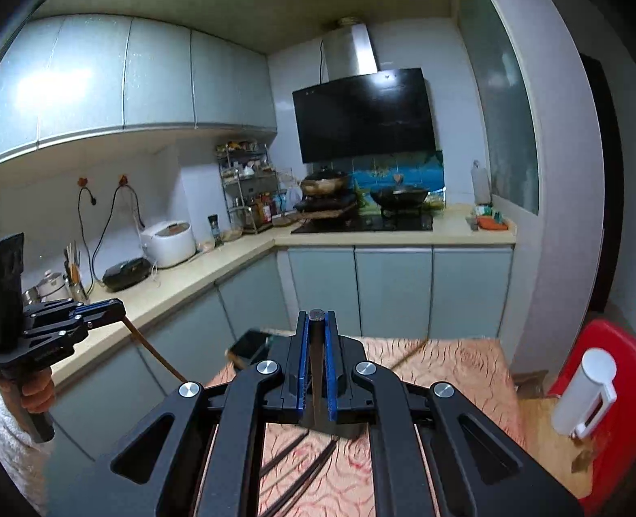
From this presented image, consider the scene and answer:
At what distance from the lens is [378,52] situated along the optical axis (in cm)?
117.2

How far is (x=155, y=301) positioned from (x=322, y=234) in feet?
2.710

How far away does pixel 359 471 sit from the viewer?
273 mm

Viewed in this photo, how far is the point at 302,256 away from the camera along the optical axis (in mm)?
1298

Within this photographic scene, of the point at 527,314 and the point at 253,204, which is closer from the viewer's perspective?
the point at 527,314

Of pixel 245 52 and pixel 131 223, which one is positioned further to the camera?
pixel 245 52

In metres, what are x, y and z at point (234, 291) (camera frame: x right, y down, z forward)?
(-0.375, 0.149, 1.068)

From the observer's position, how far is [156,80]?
0.759 m

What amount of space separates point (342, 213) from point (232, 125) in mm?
844

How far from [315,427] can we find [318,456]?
0.054 meters

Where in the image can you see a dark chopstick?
[317,382]

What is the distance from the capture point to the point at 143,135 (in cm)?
83.4

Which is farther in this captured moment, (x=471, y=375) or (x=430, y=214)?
(x=430, y=214)

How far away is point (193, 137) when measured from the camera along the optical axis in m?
1.201

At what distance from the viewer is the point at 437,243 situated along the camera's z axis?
3.244ft

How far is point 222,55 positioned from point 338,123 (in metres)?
0.888

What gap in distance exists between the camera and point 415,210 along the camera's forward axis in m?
1.266

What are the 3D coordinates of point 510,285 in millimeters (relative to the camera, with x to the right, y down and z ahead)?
(866, 120, 873)
